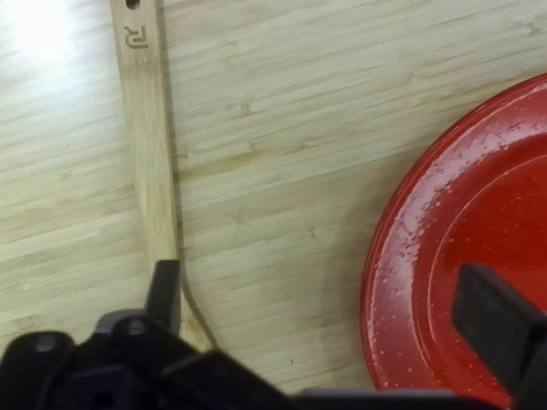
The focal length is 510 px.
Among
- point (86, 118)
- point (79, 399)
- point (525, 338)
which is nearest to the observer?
point (79, 399)

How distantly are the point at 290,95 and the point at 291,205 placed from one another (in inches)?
2.45

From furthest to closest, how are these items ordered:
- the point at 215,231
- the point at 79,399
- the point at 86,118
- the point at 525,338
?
the point at 215,231
the point at 86,118
the point at 525,338
the point at 79,399

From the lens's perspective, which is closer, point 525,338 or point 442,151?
point 525,338

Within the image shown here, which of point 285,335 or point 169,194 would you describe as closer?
point 169,194

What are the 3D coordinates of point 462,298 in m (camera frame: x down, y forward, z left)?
(0.029, 0.162, -0.058)

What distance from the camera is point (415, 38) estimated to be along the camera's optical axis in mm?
286

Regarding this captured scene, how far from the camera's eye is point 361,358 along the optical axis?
32.4 cm

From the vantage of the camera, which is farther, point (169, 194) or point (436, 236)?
point (436, 236)

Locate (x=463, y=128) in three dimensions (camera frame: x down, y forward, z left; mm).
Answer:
(-40, 279, -99)

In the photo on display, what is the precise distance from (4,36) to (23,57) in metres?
0.014

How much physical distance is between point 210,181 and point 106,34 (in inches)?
3.84

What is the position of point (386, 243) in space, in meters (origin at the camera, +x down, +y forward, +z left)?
(0.022, 0.288, -0.062)

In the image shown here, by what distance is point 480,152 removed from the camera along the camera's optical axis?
0.287 meters

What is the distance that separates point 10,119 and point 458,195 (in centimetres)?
25.4

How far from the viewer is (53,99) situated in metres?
0.272

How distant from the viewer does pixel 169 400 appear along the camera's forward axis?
3.66 inches

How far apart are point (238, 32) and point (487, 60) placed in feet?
0.450

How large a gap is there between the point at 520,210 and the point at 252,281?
6.34 inches

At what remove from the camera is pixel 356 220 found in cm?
30.5

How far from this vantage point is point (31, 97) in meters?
0.270

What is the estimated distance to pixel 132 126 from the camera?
0.885 feet

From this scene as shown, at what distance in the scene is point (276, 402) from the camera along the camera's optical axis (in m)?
0.085
